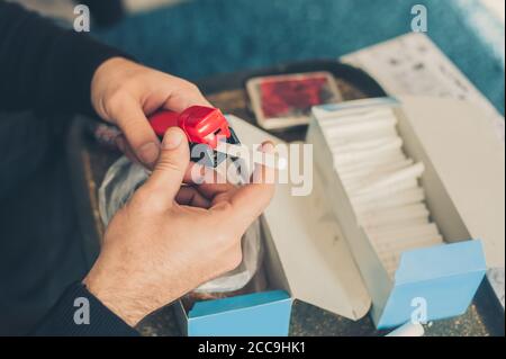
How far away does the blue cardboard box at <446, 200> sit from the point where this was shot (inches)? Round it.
About 29 inches
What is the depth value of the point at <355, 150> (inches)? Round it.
About 30 inches
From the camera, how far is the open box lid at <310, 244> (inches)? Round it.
About 29 inches
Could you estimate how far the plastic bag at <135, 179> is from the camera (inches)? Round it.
About 29 inches
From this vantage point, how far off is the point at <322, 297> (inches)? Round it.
About 28 inches
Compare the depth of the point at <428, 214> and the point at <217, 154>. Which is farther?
The point at <428, 214>
